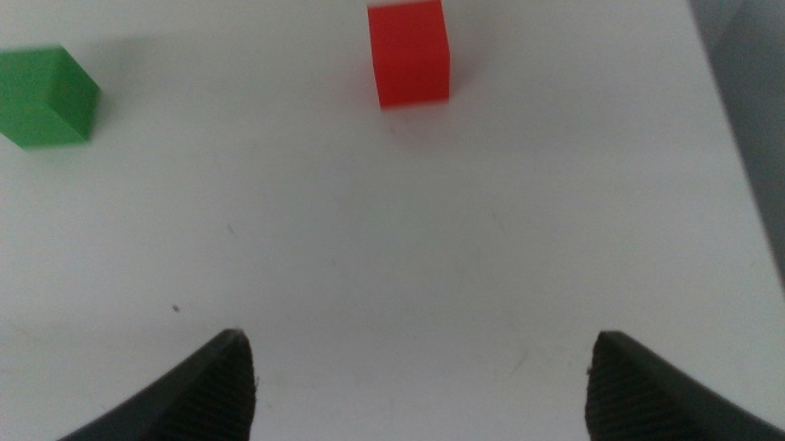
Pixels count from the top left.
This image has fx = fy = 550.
Does hugging the right side of the frame give less or more clearance from the green cube at x=45, y=96 than hugging the left side? more
From the camera's view, which side of the red cube at x=411, y=53 should I push, left or right, to slide it away from the green cube at x=45, y=96? left
